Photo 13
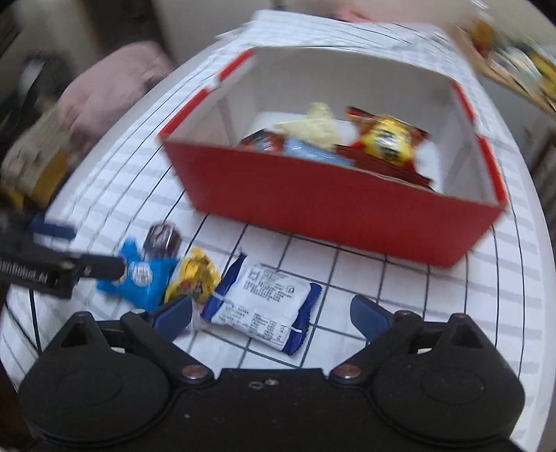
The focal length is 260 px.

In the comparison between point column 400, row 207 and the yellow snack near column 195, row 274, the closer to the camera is point column 400, row 207.
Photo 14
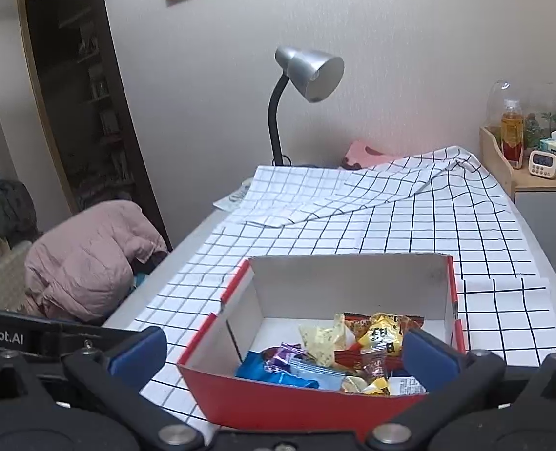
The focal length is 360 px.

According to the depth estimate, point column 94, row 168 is 340.3 cm from the camera.
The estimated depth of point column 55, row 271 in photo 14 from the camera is 106.3 cm.
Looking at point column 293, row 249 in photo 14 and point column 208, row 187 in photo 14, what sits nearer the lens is point column 293, row 249 in photo 14.
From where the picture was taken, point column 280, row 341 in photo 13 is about 18.9 cm away.
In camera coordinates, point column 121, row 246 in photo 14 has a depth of 118.2 cm.
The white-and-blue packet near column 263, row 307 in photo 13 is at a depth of 19.6 cm.
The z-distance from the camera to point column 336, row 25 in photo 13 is 58.6 cm.
